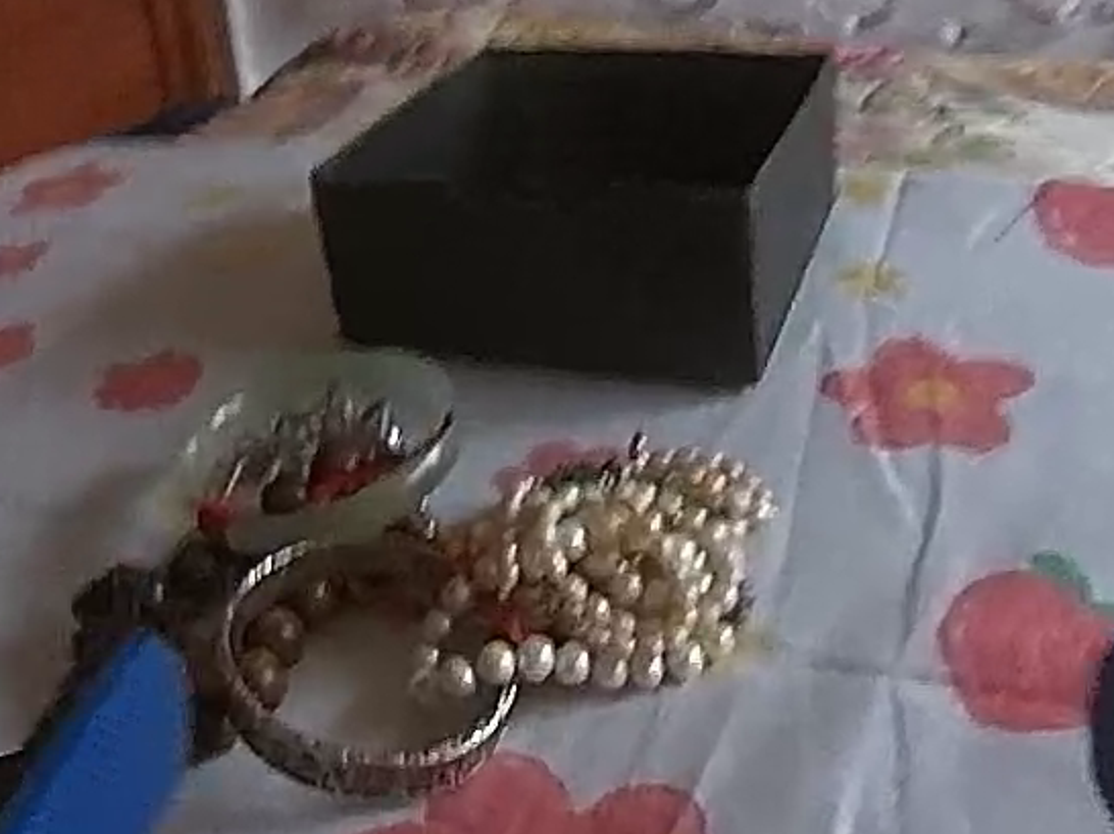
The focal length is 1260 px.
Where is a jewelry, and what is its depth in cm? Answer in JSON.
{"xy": [602, 574], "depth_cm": 24.4}
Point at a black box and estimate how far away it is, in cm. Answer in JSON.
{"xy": [615, 215], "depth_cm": 31.8}
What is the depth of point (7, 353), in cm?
38.6
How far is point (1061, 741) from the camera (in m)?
0.22
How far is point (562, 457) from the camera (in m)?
0.31
